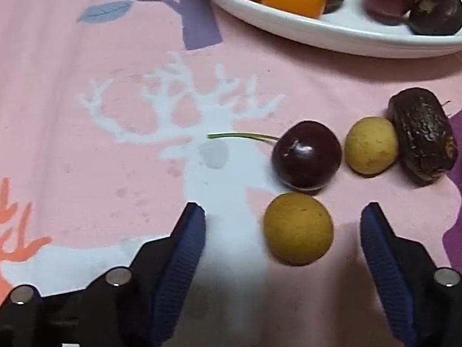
To tow the dark cherry at (306, 157) closer to the centre of the photo, which side of it should the rope be tied to, right or left? left
Does hugging the left side of the frame give more or less clearance from the dark cherry at (306, 157) than hugging the right side? more
